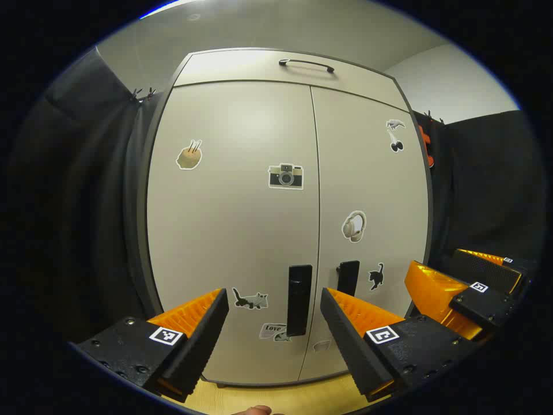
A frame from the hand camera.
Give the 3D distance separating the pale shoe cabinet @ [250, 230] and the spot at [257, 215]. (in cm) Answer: 2.4 centimetres.
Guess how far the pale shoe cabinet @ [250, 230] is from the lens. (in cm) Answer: 23.5 centimetres.
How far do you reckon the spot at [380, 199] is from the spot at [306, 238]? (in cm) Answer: 13.4 centimetres.
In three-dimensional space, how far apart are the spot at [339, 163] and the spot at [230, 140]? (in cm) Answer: 15.8 centimetres.
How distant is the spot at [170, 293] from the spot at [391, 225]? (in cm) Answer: 36.1 centimetres.
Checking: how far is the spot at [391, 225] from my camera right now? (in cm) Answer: 25.1 centimetres.
